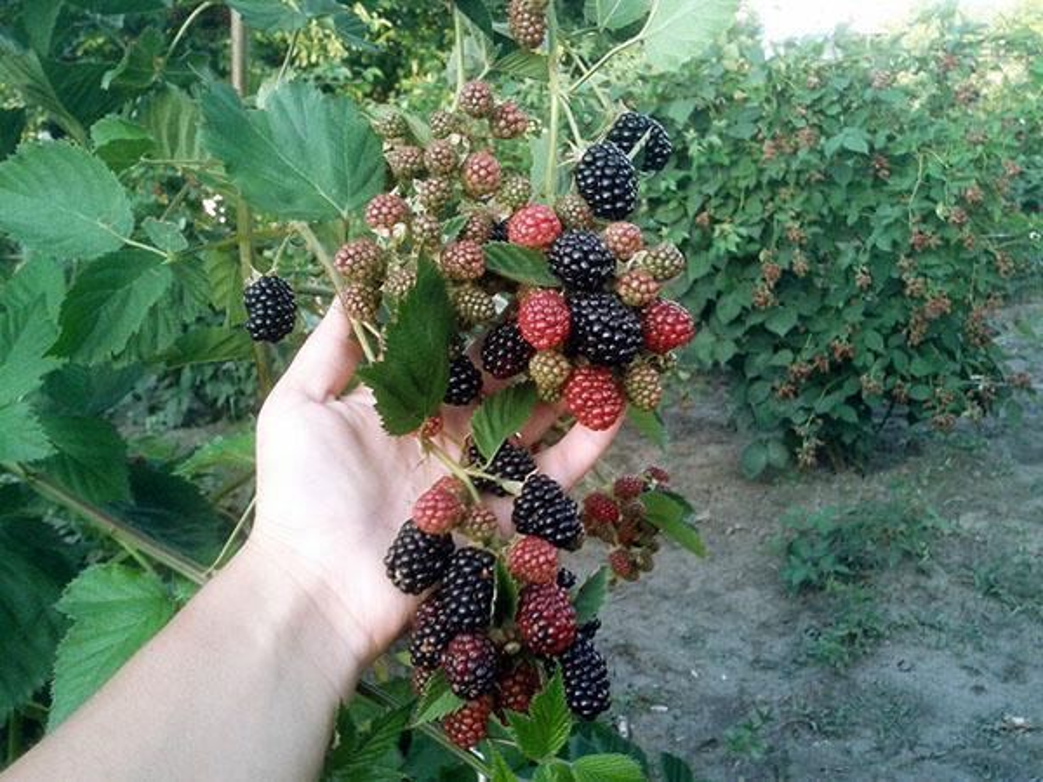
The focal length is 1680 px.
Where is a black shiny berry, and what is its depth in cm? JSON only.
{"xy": [604, 329], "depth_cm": 51.8}
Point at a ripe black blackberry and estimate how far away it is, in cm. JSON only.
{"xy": [468, 589], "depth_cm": 51.4}
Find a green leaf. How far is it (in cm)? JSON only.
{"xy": [296, 152], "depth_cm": 57.5}
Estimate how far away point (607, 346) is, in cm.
51.9
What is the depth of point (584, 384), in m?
0.532
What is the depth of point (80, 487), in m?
0.621
